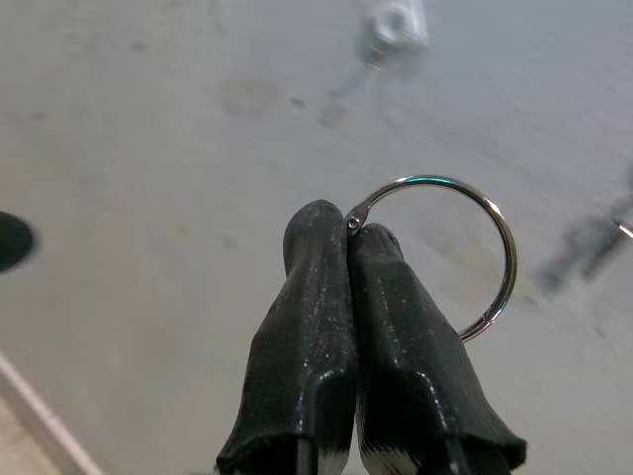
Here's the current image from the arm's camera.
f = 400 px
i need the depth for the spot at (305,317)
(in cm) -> That's 6.2 centimetres.
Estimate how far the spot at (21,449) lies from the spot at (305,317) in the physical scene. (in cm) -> Somewhere around 106.7 centimetres.
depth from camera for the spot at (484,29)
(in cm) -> Somewhere near 31.3 centimetres.
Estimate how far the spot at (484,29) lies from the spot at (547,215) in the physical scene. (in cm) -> Roughly 15.2 centimetres.
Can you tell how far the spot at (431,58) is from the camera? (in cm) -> Depth: 33.4 centimetres.
